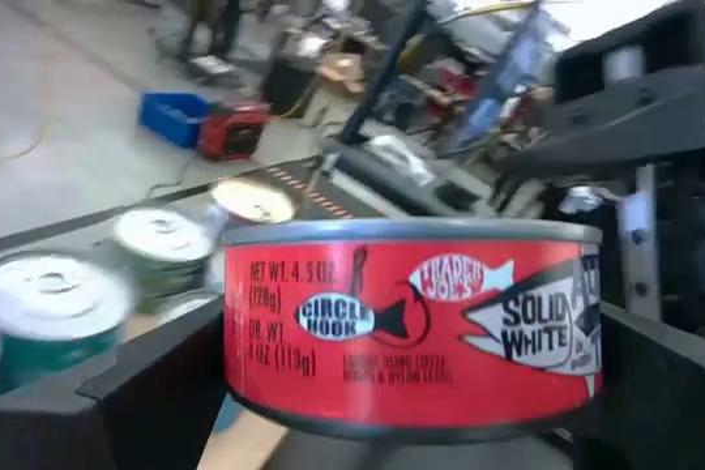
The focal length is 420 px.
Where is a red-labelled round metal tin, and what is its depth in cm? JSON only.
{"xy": [411, 325], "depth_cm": 6.8}
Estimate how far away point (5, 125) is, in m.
2.140
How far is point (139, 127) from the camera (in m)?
2.785
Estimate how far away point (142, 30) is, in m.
4.455
